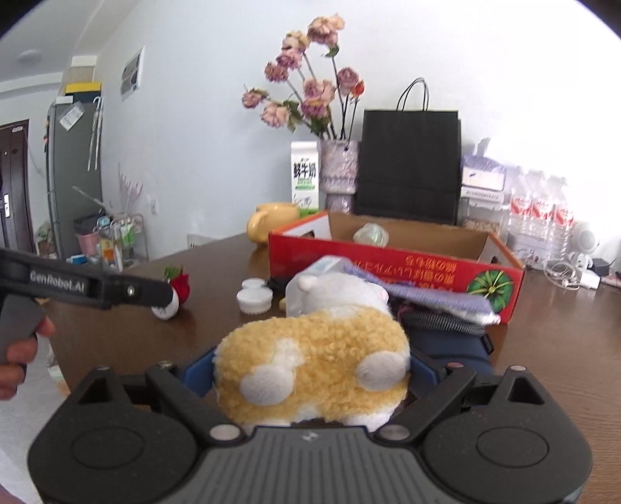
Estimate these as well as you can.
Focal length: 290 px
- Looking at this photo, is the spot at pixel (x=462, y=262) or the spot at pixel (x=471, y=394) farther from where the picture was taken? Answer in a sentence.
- It's the spot at pixel (x=462, y=262).
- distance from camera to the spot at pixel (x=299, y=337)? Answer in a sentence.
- Its depth is about 11.0 cm.
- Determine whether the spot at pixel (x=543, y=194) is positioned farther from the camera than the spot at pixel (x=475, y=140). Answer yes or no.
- no
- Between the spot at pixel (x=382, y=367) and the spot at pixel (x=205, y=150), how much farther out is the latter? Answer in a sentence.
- Depth difference is 104.3 cm.
